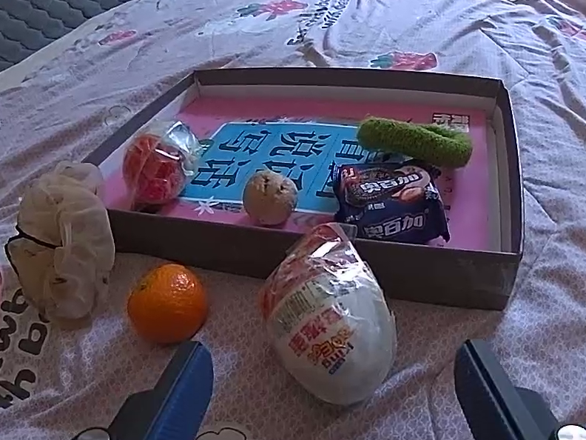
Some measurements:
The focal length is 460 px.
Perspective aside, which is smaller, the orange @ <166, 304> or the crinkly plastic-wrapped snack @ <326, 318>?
The orange.

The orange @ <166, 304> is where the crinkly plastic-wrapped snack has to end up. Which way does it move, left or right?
Left.

